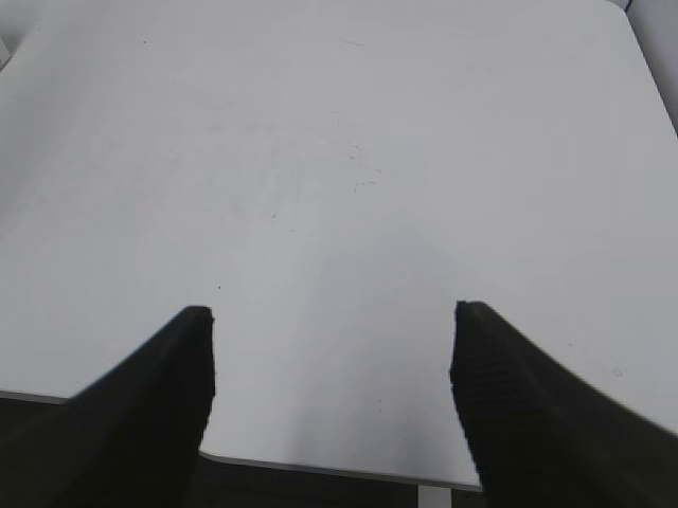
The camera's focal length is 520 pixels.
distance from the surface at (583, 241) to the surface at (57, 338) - 405 mm.
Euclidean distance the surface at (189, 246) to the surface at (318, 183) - 122 mm.
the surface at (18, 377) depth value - 343 mm.
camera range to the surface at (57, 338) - 361 mm.
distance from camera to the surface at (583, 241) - 429 mm.
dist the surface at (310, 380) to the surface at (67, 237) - 226 mm.
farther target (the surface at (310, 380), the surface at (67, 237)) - The surface at (67, 237).
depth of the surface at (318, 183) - 457 mm.
